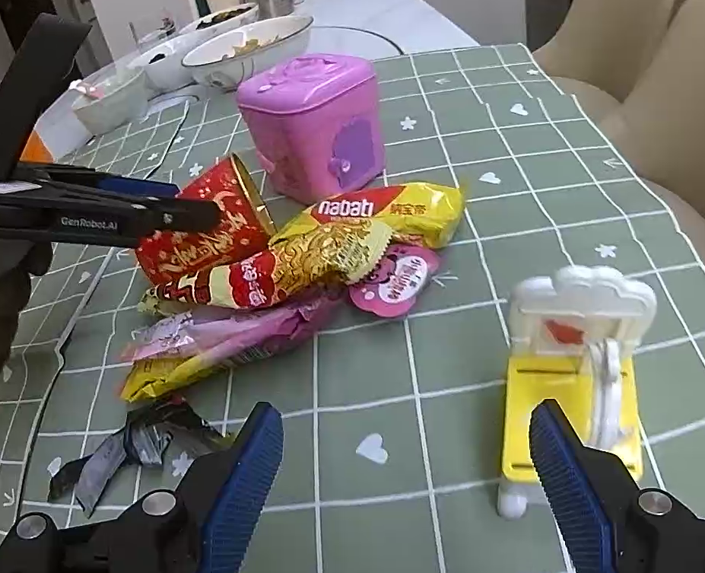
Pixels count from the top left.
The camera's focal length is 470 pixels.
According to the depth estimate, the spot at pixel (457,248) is 27.9 cm from the camera.
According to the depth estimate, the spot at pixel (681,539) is 5.5 cm from the camera.
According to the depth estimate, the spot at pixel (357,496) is 19.1 cm from the camera.
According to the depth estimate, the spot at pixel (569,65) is 108.8 cm from the camera.
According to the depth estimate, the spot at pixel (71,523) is 20.4 cm from the camera.
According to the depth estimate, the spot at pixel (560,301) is 15.7 cm from the camera.
